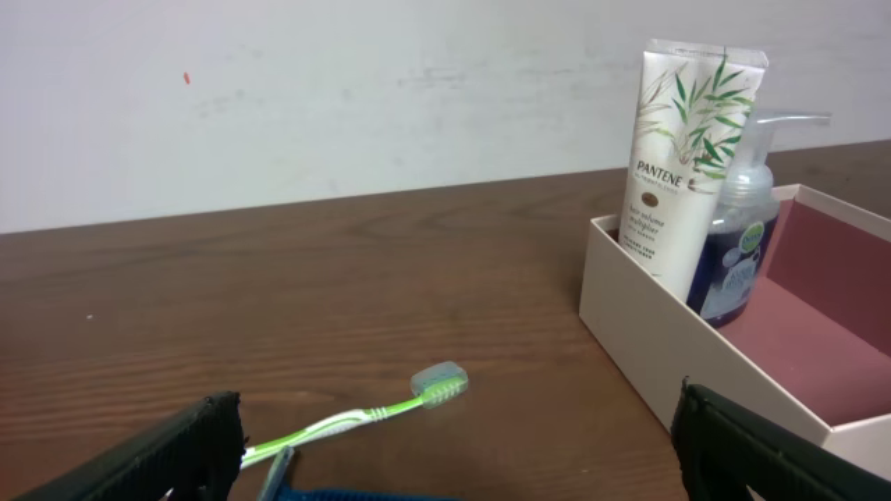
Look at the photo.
Q: Compute the distance along the gripper's forward axis from the finger tips to the Pantene tube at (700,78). Roughly is fine.
A: 184 mm
Q: Which is closer to the hand's fingertips, the box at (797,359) or the toothbrush?
A: The toothbrush
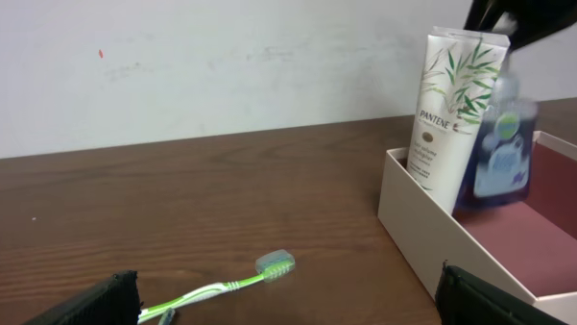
Q: Compute the distance along the gripper's forward axis from the finger tips to the toothbrush. Roughly is fine.
A: 174 mm
Q: Which is closer to the hand's fingertips, the box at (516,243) or the Pantene tube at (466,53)?
A: The Pantene tube
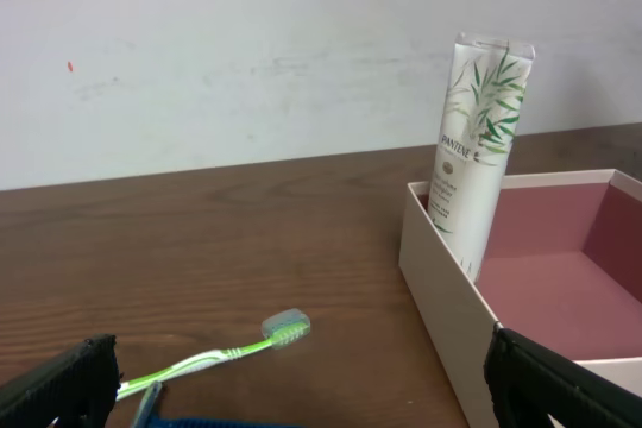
Q: Compute the distance along the gripper's forward axis from the finger tips to the toothbrush. Roughly is fine.
A: 174 mm
Q: Which is closer to the hand's fingertips, the box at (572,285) or the Pantene tube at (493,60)?
A: The Pantene tube
